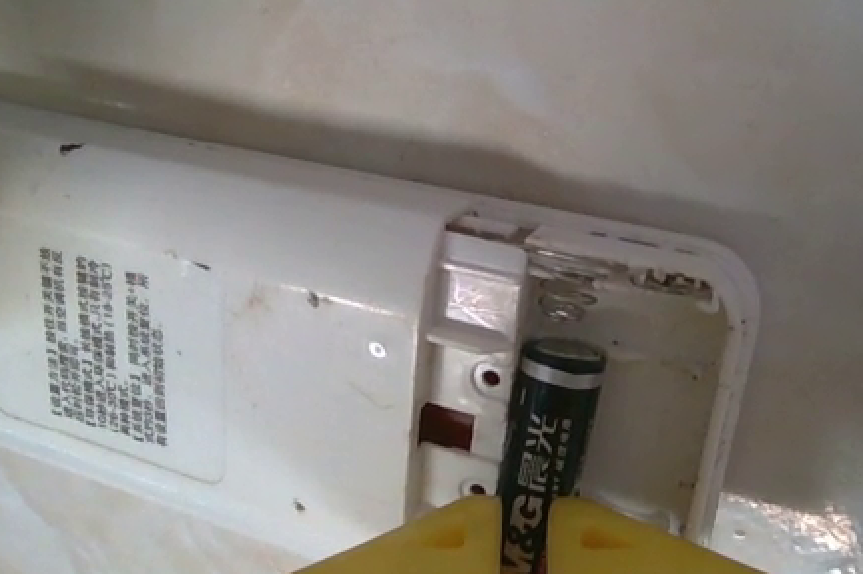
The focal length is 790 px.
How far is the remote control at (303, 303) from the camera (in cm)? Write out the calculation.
True size ≈ 5.0 cm
Edges: (258, 537), (329, 171)
Apparent size = √((329 − 258)² + (537 − 171)²) = 373 px
Depth = focal length × true size ÷ apparent size = 790 × 5.0 ÷ 373 = 10.6 cm
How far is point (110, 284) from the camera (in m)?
0.102
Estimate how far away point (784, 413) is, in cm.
9.7
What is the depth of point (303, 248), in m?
0.095
